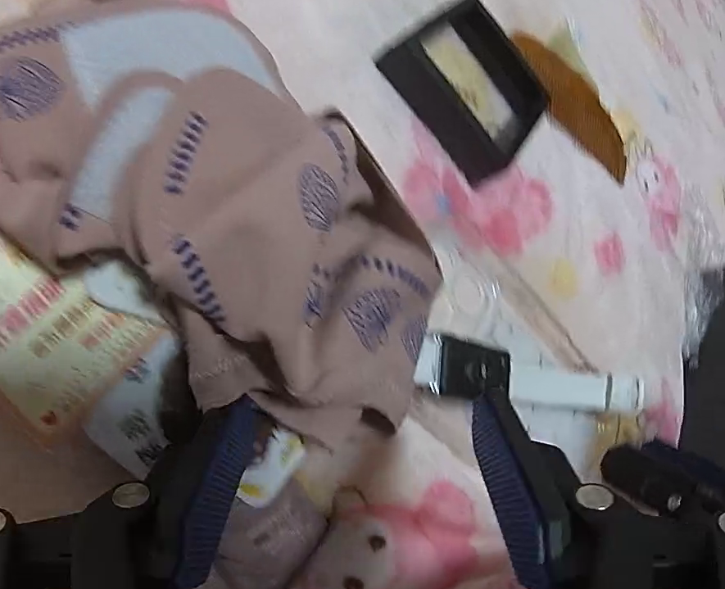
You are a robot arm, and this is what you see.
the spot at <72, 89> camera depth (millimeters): 96
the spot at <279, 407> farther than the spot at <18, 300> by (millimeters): 28
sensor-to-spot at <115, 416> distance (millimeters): 108
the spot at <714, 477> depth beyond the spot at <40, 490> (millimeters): 85
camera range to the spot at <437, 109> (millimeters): 183
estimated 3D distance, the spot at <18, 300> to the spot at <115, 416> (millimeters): 36
